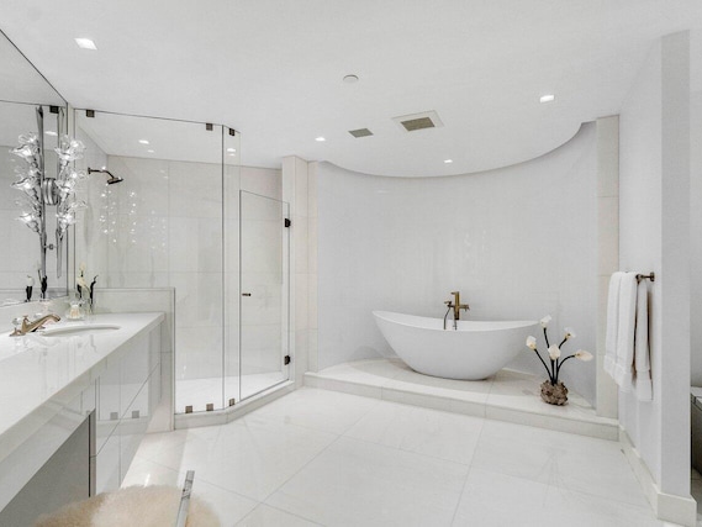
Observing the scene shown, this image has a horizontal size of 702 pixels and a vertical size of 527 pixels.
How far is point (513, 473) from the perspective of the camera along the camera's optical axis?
224 centimetres

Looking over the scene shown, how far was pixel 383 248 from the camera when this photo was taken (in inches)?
184

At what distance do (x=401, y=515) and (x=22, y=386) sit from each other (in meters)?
1.73

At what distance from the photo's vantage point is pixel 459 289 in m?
4.45

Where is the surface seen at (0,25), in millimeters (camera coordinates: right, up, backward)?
(-1732, 1176, -1732)

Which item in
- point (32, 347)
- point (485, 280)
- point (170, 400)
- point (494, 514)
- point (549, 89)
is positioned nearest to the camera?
point (32, 347)

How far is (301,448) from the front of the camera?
2.51 m

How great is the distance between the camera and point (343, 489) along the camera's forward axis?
6.71ft

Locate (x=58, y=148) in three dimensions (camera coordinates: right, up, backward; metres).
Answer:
(-1.98, 0.78, -2.38)

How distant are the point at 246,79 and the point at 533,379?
12.6 feet

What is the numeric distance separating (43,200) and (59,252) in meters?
0.37

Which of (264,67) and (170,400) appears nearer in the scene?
(264,67)

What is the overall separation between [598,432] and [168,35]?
379 centimetres

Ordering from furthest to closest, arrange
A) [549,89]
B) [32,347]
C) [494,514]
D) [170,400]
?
[170,400] → [549,89] → [494,514] → [32,347]

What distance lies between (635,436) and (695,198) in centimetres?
167

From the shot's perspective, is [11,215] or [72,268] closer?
[11,215]

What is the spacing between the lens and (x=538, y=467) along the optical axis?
231cm

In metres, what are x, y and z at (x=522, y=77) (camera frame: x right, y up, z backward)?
(1.05, 1.14, -2.21)

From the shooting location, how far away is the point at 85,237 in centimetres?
276

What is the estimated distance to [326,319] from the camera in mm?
4058

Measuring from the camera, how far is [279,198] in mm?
4129

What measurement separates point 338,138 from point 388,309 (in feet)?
7.57

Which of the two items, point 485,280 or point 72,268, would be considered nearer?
point 72,268
